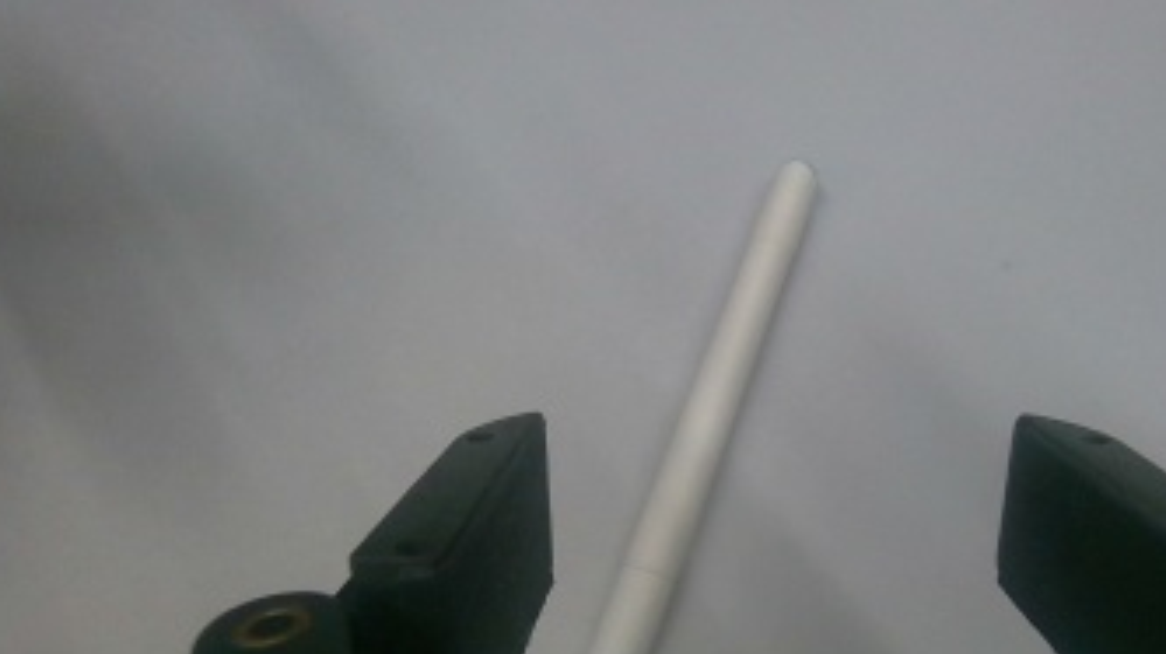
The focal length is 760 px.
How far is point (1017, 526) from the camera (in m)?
0.095
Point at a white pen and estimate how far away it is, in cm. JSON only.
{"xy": [705, 431], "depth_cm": 18.4}
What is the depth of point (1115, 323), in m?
0.200
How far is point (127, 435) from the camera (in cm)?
20.1
